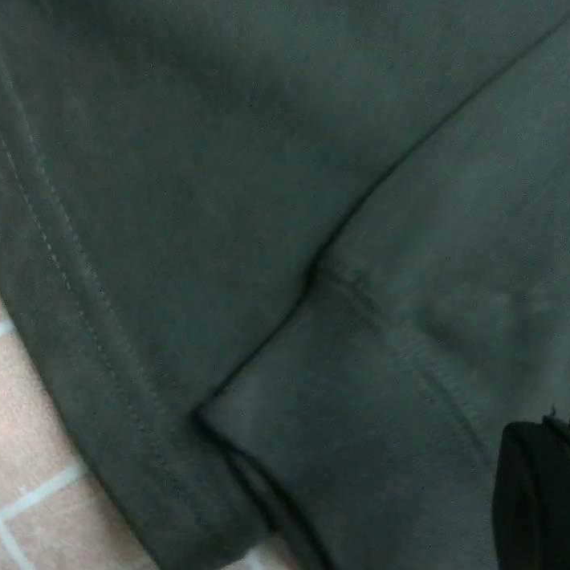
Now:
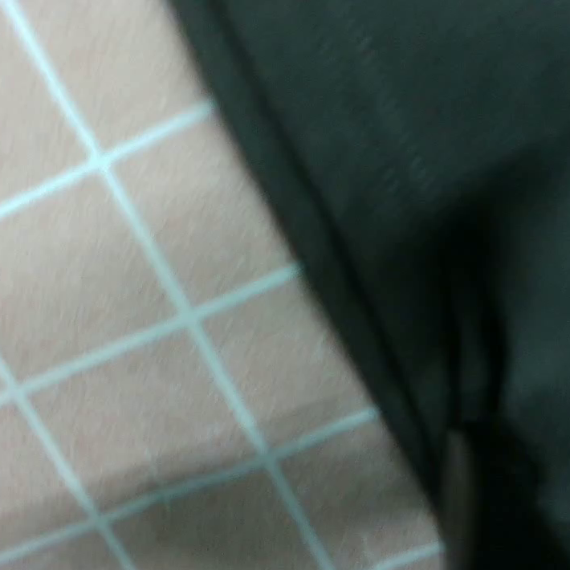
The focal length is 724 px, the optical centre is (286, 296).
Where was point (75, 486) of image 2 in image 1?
out of view
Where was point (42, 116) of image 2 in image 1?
out of view
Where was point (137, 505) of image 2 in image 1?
out of view
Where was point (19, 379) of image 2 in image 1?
out of view
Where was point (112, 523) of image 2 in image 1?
out of view
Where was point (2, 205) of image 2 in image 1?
out of view
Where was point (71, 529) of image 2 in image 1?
out of view
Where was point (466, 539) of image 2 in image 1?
on the gripper
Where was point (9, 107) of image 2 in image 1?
out of view
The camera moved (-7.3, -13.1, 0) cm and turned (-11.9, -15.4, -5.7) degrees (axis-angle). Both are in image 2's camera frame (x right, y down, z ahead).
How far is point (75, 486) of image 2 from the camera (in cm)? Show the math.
Match in image 1: out of view, so can't triangulate
Estimated depth ≈ 18.5 cm
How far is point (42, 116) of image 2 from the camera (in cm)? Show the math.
Match in image 1: out of view, so can't triangulate
Estimated depth ≈ 15.5 cm
